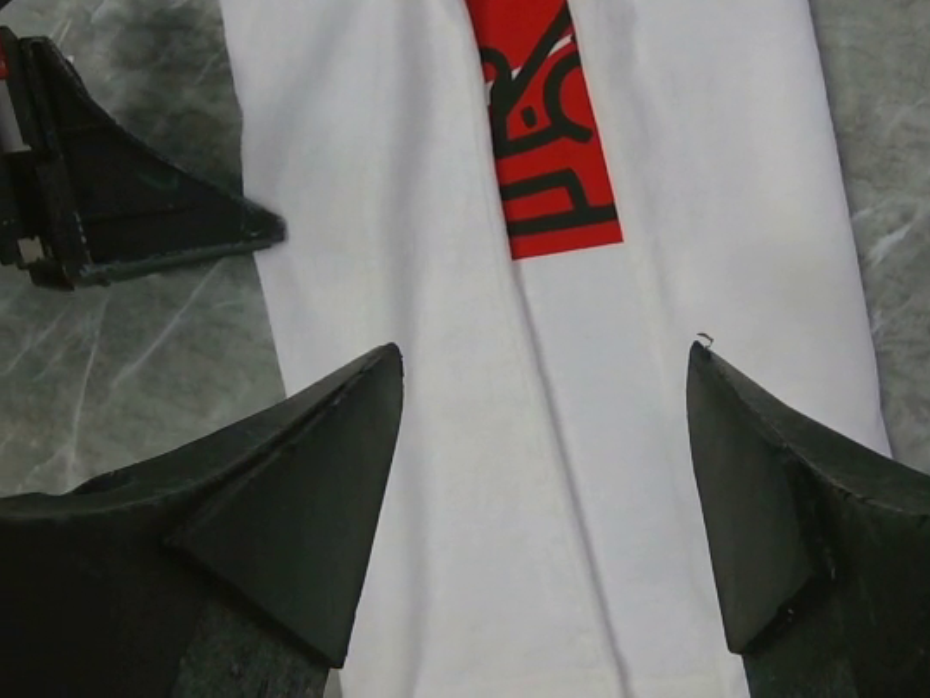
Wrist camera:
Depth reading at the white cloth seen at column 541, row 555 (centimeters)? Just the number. 31.3
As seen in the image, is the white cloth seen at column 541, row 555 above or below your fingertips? below
